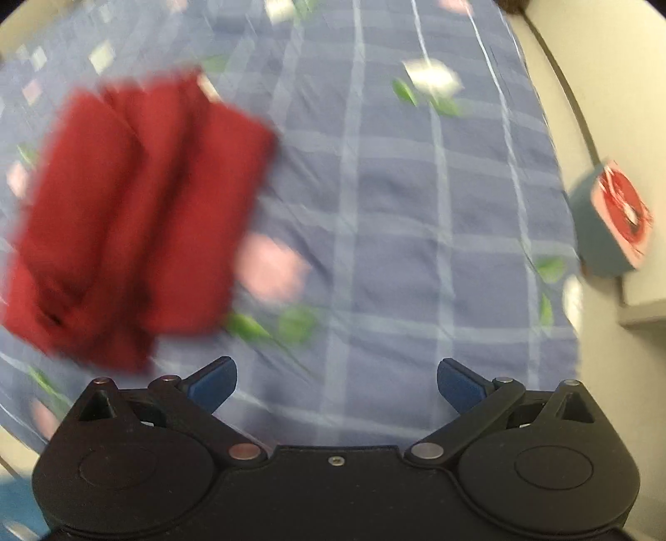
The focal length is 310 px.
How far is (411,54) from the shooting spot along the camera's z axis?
227 millimetres

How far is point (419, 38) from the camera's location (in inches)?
9.12

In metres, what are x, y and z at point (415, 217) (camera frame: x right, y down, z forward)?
(0.048, -0.044, 0.189)

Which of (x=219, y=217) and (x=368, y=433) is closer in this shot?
(x=368, y=433)

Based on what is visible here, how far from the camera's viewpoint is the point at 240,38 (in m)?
0.231

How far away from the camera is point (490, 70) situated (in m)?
0.221

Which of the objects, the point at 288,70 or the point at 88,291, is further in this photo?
the point at 288,70

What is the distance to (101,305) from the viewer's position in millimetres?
174

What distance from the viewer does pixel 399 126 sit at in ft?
0.672

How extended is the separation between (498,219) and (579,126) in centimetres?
120.9

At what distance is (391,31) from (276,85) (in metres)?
0.141

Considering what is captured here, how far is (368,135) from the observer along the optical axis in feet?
0.663

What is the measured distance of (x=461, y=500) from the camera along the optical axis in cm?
4.1

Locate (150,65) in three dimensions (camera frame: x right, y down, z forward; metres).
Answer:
(-0.202, -0.238, 0.226)

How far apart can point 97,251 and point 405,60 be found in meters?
0.300

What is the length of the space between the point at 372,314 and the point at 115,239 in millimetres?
188

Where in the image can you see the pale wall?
(603,62)
